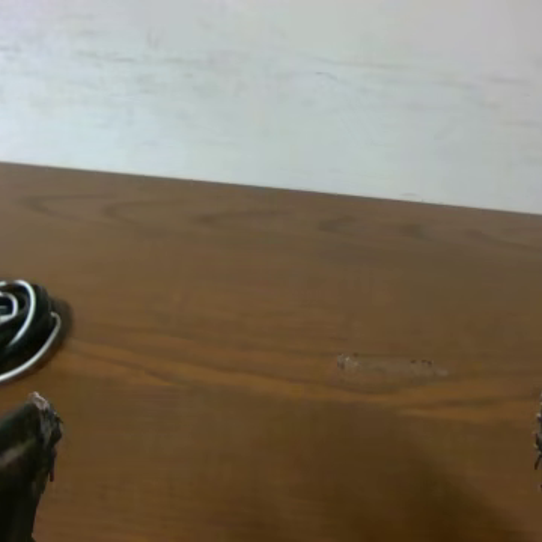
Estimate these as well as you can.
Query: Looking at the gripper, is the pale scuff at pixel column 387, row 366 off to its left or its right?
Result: right
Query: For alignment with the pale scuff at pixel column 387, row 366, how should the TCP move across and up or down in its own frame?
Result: 0.074 m to the right; 0.142 m down
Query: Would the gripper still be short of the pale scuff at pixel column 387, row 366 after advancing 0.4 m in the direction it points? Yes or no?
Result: no
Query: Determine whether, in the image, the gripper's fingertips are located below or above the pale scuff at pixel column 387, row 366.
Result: below
